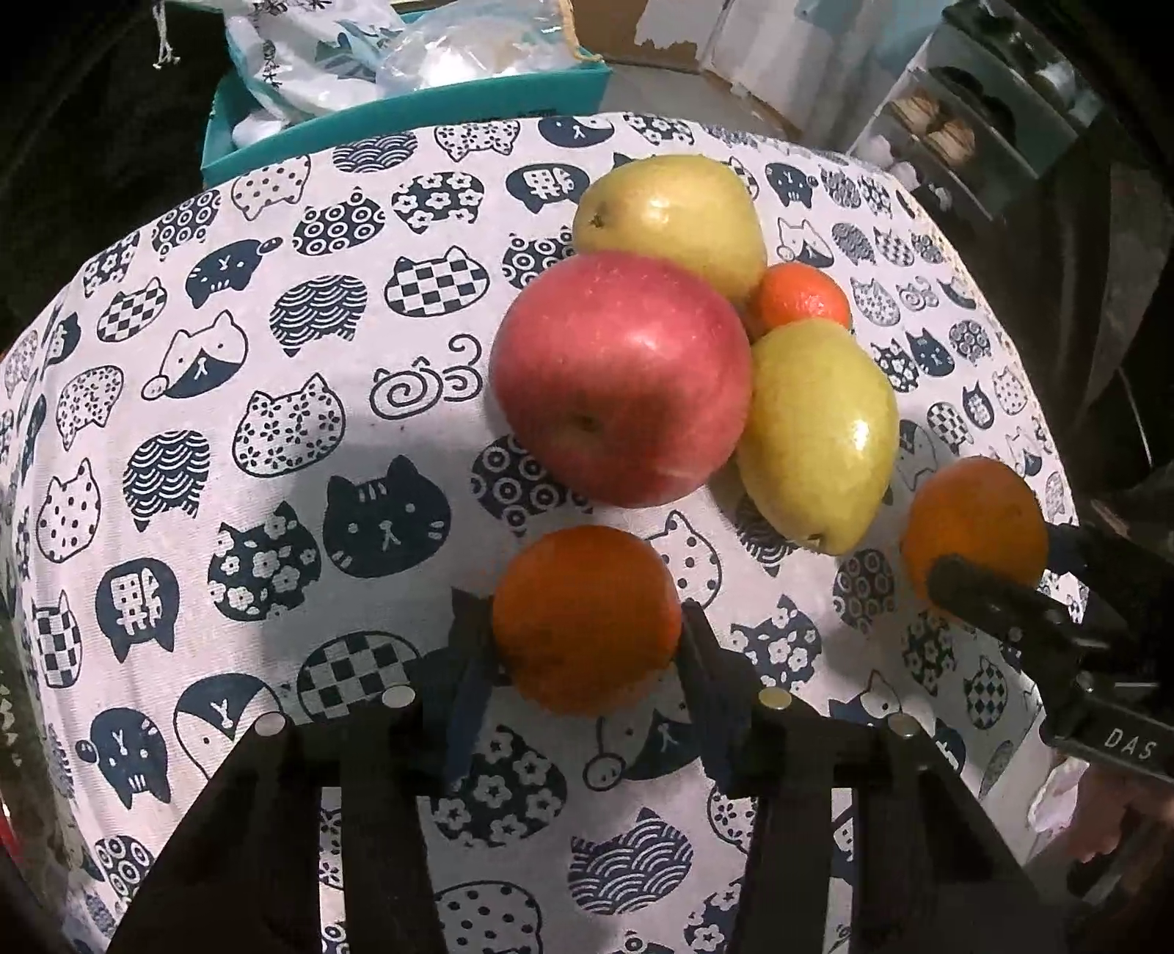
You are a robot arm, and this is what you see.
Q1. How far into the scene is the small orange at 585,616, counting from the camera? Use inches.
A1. 3.7

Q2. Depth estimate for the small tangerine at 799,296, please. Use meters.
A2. 0.151

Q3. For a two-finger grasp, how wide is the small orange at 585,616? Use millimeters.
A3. 45

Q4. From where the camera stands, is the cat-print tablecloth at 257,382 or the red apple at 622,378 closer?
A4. red apple

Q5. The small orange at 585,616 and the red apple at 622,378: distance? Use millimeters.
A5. 51

